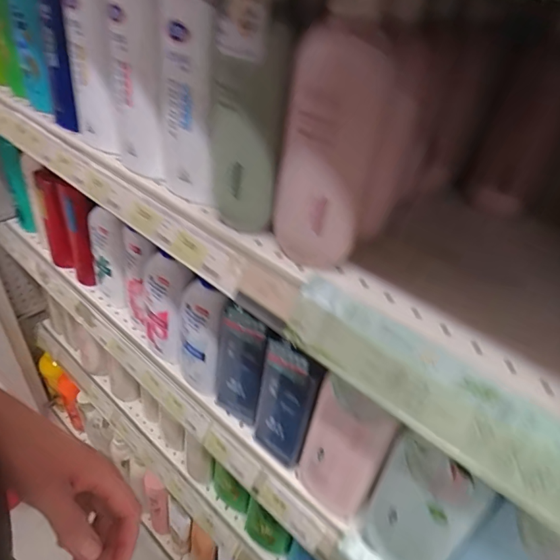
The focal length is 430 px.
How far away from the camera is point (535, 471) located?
0.856 feet

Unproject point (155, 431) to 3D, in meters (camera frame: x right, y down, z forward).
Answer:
(-0.251, 0.306, 0.871)

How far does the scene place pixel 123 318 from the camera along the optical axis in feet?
2.339

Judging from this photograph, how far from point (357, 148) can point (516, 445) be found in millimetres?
221

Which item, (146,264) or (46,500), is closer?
(46,500)

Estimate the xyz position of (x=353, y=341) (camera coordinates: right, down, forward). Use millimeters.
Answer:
(55, 46, 321)

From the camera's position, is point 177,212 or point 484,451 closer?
point 484,451

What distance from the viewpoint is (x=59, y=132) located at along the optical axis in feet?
1.770

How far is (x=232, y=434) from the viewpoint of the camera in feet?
1.880

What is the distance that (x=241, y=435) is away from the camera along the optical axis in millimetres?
571

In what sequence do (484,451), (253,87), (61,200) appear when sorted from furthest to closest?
(61,200)
(253,87)
(484,451)

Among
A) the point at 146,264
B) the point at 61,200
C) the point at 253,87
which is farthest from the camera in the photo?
the point at 61,200

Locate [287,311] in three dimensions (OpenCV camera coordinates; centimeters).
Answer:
(0.6, 2.6, 35.4)

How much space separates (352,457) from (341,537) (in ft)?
0.361

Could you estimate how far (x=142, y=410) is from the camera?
89.2cm

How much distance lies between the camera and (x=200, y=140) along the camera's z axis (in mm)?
392

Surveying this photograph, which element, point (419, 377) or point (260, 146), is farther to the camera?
point (260, 146)

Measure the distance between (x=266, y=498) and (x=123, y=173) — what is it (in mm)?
421

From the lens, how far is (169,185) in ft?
1.461

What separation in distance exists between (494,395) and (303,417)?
0.242m

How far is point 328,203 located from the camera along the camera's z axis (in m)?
0.330

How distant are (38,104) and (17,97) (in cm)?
6.9

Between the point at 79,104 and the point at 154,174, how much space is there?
13.9 cm
